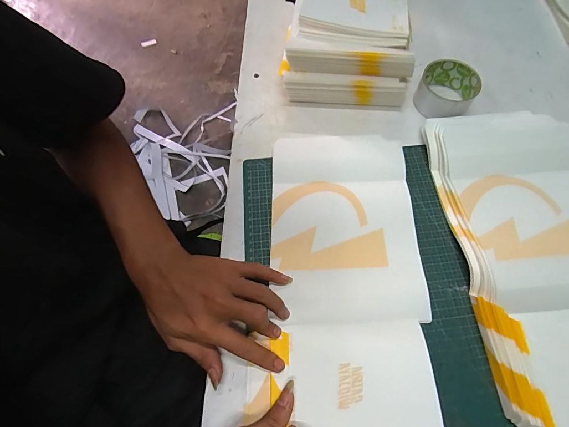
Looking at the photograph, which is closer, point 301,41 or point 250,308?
point 250,308

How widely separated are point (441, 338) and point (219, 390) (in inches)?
9.21

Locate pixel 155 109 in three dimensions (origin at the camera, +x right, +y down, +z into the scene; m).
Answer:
(-0.559, -0.461, 1.392)

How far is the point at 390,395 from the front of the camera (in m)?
0.309

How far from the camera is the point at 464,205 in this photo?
1.213 ft

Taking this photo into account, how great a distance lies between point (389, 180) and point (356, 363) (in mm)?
220

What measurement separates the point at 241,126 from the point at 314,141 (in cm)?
11.2

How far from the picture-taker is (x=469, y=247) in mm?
349

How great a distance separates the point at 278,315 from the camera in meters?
0.342

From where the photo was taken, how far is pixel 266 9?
57.9 cm

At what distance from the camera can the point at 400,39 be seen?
425 mm

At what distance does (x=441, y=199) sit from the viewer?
1.288ft

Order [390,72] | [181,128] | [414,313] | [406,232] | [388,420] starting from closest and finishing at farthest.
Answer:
[388,420] → [414,313] → [406,232] → [390,72] → [181,128]

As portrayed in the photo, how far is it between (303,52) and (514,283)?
375 millimetres

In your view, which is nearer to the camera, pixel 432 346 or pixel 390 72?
pixel 432 346

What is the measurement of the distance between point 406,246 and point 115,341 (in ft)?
1.179

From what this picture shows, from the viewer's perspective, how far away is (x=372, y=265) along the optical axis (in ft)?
1.191

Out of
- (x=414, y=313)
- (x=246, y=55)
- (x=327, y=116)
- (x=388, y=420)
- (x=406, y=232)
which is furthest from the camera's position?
(x=246, y=55)

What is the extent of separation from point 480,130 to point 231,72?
132.0cm

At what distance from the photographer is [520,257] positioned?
0.333 m

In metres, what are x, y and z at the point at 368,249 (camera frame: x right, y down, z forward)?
(0.100, 0.042, 0.369)

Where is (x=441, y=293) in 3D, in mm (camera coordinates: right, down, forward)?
(179, 89, 351)

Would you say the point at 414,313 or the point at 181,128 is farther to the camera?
the point at 181,128
